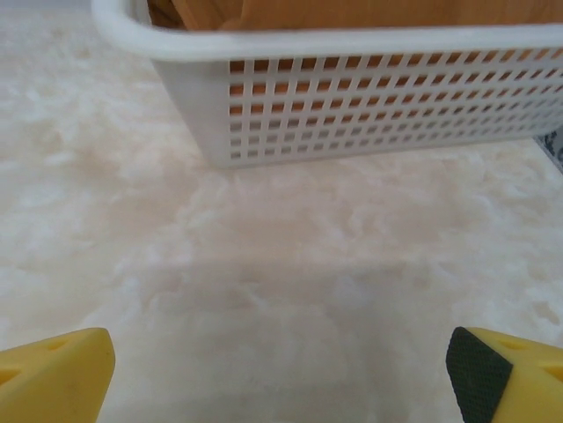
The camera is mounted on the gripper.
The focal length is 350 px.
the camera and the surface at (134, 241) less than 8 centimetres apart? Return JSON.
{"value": false}
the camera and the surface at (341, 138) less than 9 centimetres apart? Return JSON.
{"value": false}
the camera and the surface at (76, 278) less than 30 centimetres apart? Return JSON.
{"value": true}
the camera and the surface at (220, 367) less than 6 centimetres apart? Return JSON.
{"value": false}
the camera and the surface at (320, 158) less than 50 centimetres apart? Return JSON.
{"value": true}
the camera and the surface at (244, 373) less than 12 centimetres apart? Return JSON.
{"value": false}
